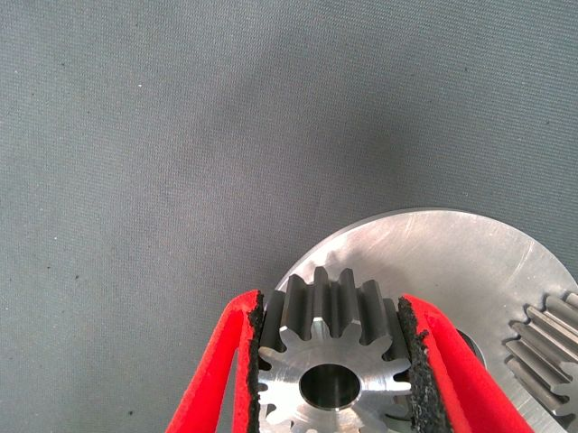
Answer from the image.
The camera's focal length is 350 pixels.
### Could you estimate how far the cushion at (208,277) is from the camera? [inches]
No cushion in view, so I can't say.

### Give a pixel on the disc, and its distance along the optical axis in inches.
(433,262), 4.9 in

